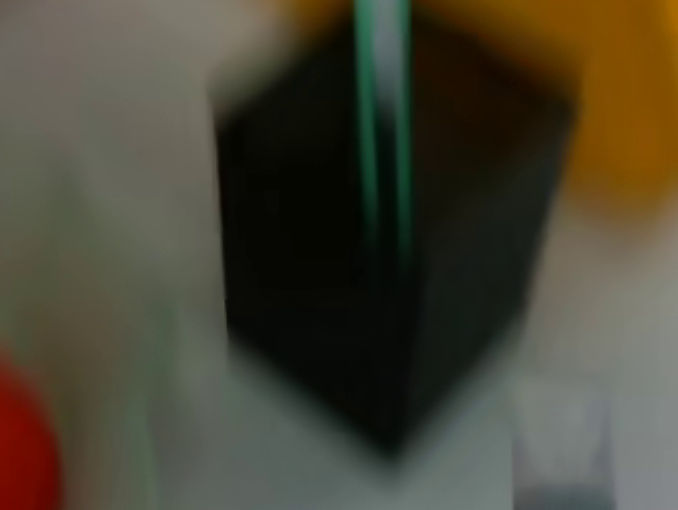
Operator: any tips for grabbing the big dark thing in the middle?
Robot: Get a sharper view first, then close slowly on two opposite flat sides.
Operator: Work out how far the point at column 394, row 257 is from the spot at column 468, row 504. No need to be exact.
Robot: 0.09 m
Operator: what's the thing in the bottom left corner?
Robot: a blurry red rounded object
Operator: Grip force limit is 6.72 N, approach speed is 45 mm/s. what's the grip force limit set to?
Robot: 6.72 N
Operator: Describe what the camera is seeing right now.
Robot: A blurry close-up of a dark block-like object on a pale surface, with green-edged transparent strip in front of it, an orange-yellow shape behind and a red rounded object at the lower left.
